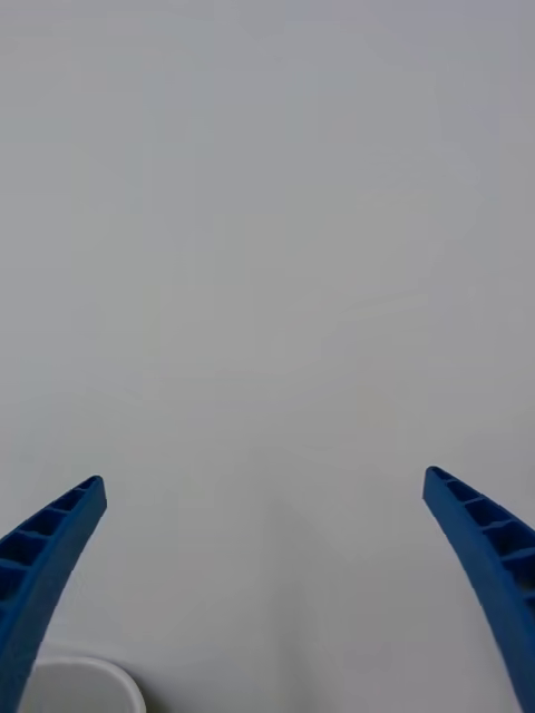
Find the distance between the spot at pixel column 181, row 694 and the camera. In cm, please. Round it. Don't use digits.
Twenty-eight centimetres
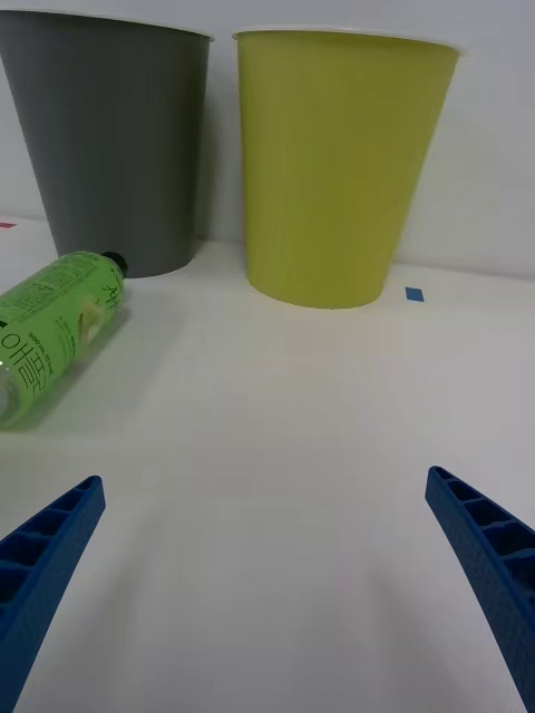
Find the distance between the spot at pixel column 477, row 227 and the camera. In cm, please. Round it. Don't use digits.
Fifty-five centimetres
